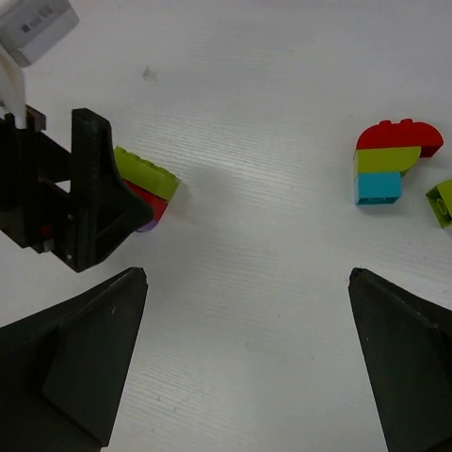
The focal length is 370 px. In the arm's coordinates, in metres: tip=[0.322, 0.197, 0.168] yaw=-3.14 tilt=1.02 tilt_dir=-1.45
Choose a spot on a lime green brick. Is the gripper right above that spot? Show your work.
Lime green brick: pixel (137, 169)
Spot straight below the gripper: (287, 279)
Error right in the picture ≈ -0.124 m
Error up in the picture ≈ 0.093 m
Picture right, in the arm's axes = (cos(yaw), sin(yaw)) = (cos(-3.14), sin(-3.14)) = (-1.000, -0.002)
Picture up, in the arm's axes = (-sin(yaw), cos(yaw)) = (0.002, -1.000)
Move = error right × picture right + error up × picture up = -0.124 × (-1.000, -0.002) + 0.093 × (0.002, -1.000) = (0.124, -0.093) m
Goal = tip + move = (0.322, 0.197) + (0.124, -0.093) = (0.446, 0.104) m
Distance to move = √(0.124² + (-0.093)²) = 0.155 m
Lined up (within 0.02 m)? 0.155 ≥ 0.02, so no
